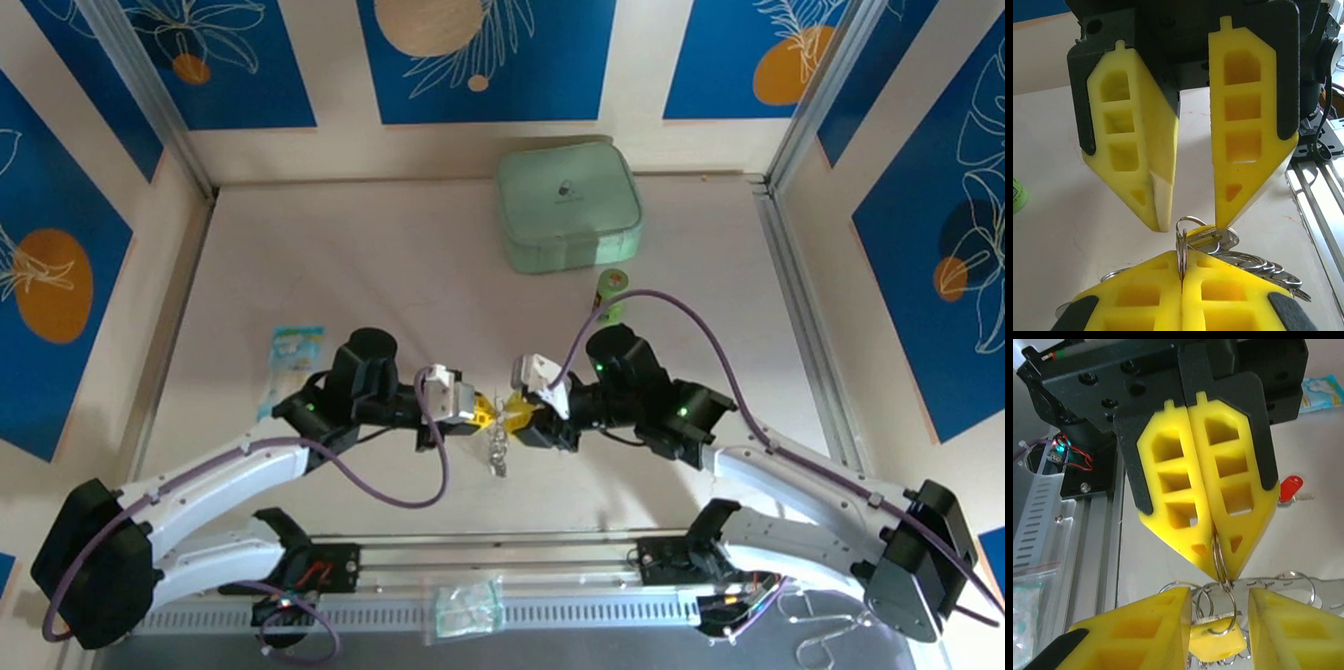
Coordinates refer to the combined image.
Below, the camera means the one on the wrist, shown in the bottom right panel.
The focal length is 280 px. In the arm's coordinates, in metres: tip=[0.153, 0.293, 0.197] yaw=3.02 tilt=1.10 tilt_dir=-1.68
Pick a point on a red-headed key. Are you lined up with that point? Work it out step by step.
Red-headed key: pixel (1292, 489)
Spot straight below the gripper: (1226, 663)
Gap right in the image ≈ 0.086 m
Gap up in the image ≈ 0.193 m
Image right, in the arm's axes = (cos(yaw), sin(yaw)) = (cos(3.02), sin(3.02)) = (-0.993, 0.121)
Image up, in the arm's axes = (-sin(yaw), cos(yaw)) = (-0.121, -0.993)
Move = gap right × image right + gap up × image up = 0.086 × (-0.993, 0.121) + 0.193 × (-0.121, -0.993) = (-0.109, -0.181) m
New position = tip + move = (0.153, 0.293) + (-0.109, -0.181) = (0.044, 0.112) m
Length of the move = √((-0.109)² + (-0.181)²) = 0.211 m
Lined up (within 0.02 m)? 0.211 ≥ 0.02, so no
